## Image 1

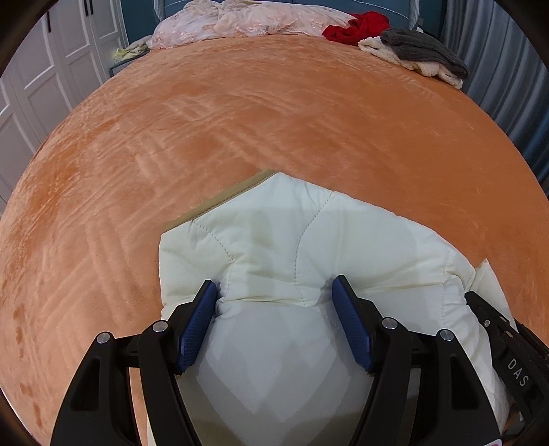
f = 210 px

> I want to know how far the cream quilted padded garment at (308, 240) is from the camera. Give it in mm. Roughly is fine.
113
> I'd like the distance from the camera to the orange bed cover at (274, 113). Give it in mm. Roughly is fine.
246
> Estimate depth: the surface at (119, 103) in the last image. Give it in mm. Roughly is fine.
323
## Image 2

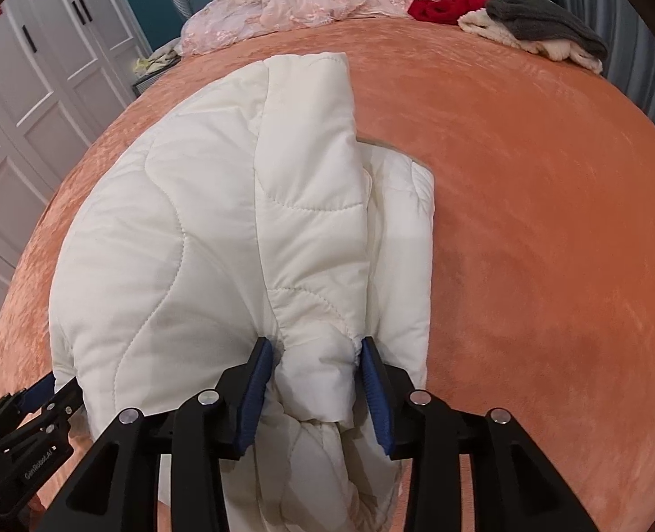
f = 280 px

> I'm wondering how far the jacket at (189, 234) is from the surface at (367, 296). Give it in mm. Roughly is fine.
84
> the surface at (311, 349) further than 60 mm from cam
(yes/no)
yes
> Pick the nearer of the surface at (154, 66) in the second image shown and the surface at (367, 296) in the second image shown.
surface at (367, 296) in the second image shown
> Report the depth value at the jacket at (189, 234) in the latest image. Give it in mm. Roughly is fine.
115
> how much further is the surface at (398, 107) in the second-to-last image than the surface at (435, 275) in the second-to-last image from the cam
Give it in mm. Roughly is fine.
183
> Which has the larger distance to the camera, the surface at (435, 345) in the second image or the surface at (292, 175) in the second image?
surface at (435, 345) in the second image
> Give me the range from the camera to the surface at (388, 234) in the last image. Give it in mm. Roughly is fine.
122
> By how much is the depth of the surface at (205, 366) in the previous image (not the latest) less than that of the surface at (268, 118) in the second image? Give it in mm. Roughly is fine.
51
